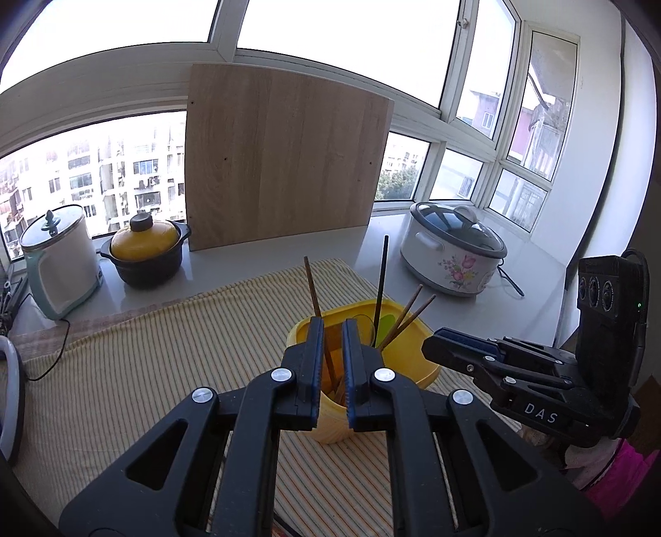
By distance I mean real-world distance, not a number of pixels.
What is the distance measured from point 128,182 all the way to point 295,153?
0.420m

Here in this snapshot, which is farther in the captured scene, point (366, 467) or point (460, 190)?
point (460, 190)

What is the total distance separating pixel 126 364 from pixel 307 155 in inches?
22.75

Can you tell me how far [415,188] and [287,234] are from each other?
0.732 metres

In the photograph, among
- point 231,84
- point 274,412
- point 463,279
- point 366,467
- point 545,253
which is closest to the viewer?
point 274,412

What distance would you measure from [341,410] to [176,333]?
0.990 feet

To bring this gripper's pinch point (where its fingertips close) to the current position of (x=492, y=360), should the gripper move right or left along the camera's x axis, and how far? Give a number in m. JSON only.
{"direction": "right", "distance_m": 0.101}

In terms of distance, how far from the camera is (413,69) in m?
0.730

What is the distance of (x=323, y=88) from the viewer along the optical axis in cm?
50.8

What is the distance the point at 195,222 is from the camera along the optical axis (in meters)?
0.502

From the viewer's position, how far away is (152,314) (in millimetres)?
346

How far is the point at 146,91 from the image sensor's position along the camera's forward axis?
1.029 feet

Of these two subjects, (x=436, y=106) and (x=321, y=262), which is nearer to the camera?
(x=321, y=262)

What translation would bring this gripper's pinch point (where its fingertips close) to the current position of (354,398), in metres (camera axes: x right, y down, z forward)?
(0.007, 0.008, -0.060)

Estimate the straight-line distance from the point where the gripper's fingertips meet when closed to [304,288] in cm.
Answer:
36.6

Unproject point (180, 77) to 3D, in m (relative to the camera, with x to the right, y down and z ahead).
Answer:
(-0.299, -0.367, 0.340)

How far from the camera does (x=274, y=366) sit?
0.339 m

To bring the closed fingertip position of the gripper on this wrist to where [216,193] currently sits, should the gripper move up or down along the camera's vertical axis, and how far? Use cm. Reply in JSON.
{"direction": "up", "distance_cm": 18.2}

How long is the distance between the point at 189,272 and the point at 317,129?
0.440 meters

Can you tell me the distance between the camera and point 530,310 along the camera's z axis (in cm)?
60.8

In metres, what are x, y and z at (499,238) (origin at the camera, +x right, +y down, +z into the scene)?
(0.454, -0.060, 0.578)

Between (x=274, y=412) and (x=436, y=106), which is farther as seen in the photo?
(x=436, y=106)

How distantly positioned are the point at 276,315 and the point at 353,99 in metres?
0.555

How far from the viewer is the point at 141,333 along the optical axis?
0.311 m

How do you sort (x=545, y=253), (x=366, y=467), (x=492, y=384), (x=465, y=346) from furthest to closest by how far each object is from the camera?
(x=545, y=253) > (x=366, y=467) > (x=465, y=346) > (x=492, y=384)

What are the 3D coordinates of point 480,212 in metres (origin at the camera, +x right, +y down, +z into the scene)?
(1.024, -0.335, 1.515)

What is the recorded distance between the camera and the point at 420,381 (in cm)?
19.8
